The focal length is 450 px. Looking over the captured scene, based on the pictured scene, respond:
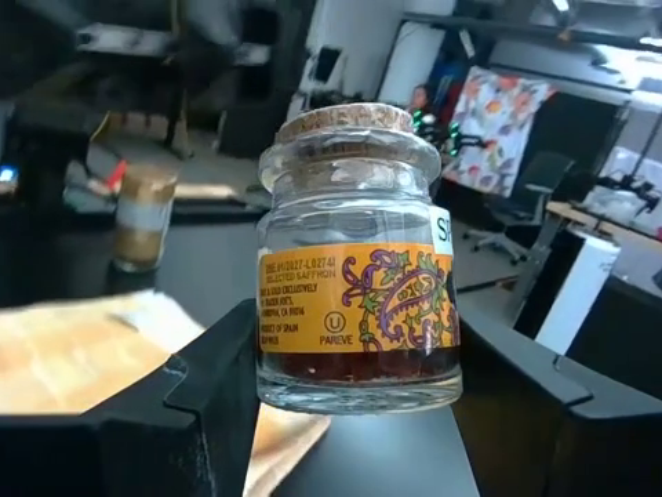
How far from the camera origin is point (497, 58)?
4554 millimetres

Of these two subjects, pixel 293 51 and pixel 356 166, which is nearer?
pixel 356 166

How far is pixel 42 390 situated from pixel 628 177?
3564 millimetres

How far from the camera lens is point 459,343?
0.297ft

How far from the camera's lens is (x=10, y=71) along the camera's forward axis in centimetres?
18.3

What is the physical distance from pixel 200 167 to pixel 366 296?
4.226 metres

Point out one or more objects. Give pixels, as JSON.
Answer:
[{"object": "small glass spice jar", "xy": [353, 262]}]

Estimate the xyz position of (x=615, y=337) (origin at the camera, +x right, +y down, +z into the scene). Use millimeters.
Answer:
(1471, 460, 2367)

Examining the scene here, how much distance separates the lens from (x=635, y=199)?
2.650m

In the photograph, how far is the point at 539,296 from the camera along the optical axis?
1384 mm

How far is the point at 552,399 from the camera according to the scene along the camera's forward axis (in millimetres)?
64

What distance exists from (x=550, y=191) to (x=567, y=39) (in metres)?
1.439

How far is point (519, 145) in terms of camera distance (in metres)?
4.540

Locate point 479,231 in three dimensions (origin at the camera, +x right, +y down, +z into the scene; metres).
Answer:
(1.476, -0.173, 4.555)

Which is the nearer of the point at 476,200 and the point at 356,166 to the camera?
the point at 356,166

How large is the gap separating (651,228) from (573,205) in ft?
1.460

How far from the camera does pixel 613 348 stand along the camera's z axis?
238.1cm

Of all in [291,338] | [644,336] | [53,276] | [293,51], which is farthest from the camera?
[644,336]
